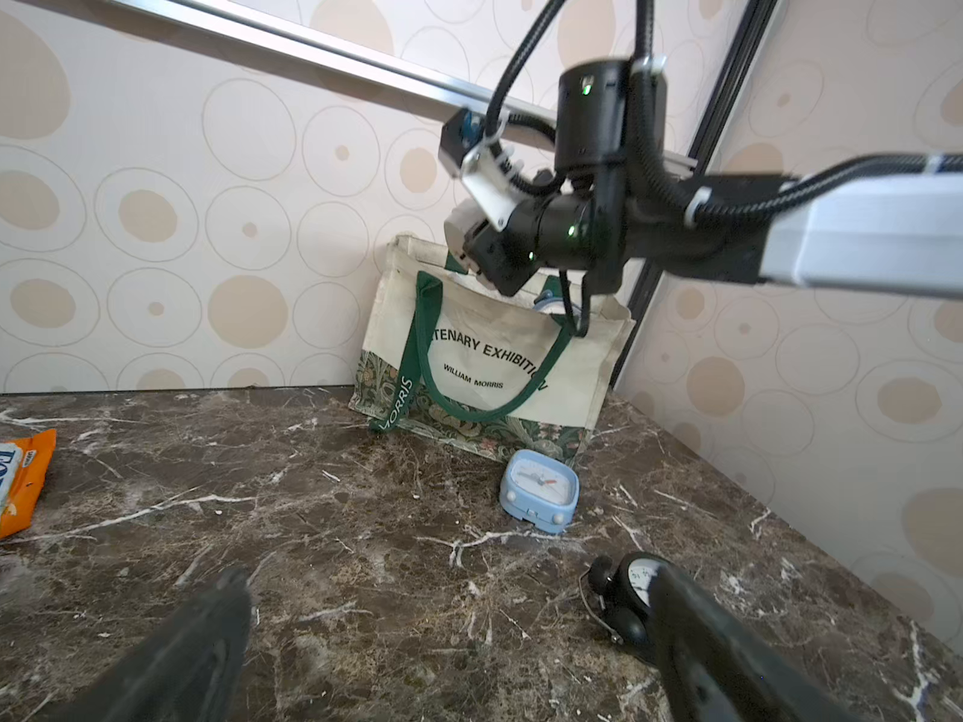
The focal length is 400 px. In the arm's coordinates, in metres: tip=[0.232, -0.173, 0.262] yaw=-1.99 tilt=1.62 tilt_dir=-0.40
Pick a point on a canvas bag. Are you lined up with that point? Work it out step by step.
Canvas bag: at (501, 351)
Spot straight below the gripper: below the image
Offset right in the image ≈ 0.081 m
Offset up in the image ≈ 0.370 m
Image right, in the arm's axes = (cos(yaw), sin(yaw)) = (cos(-1.99), sin(-1.99)) = (-0.407, -0.913)
Image up, in the arm's axes = (-sin(yaw), cos(yaw)) = (0.913, -0.407)
Move = offset right × image right + offset up × image up = 0.081 × (-0.407, -0.913) + 0.370 × (0.913, -0.407) = (0.305, -0.225) m
Target = tip + move = (0.232, -0.173) + (0.305, -0.225) = (0.537, -0.398) m
Distance to move = √(0.305² + (-0.225)²) = 0.379 m
Lined up (within 0.02 m)? 0.379 ≥ 0.02, so no
